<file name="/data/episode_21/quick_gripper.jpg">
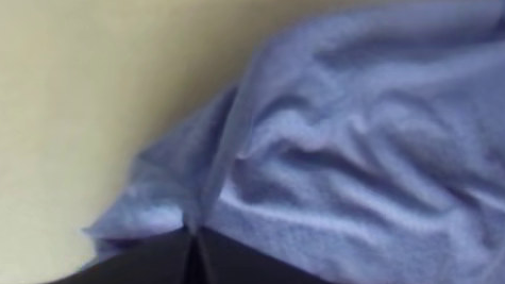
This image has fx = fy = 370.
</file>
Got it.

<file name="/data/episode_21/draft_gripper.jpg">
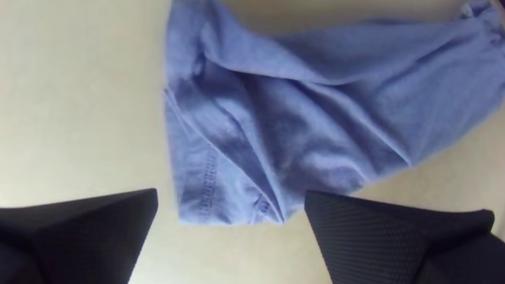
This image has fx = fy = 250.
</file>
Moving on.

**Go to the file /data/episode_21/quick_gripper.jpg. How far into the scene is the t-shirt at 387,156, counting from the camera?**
214 millimeters

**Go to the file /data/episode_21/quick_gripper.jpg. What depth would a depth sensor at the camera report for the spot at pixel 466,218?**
217 millimeters

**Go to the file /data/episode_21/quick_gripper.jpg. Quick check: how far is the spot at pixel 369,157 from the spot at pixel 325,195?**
37 millimeters

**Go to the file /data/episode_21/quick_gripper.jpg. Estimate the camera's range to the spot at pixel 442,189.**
217 millimeters

